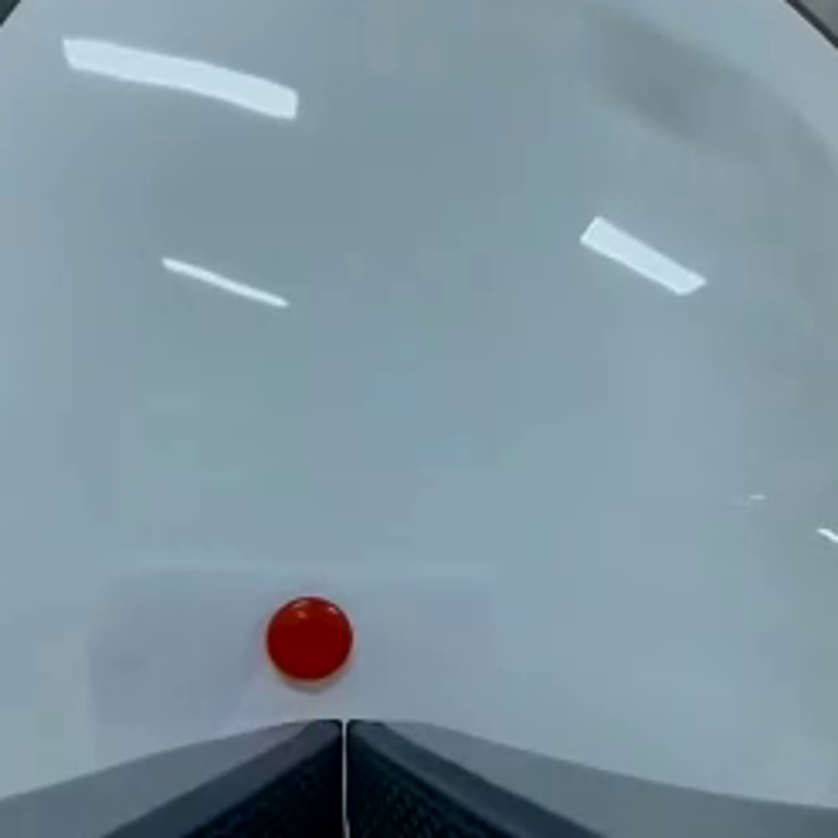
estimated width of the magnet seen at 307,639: 3.1 cm.
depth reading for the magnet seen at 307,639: 17.6 cm.
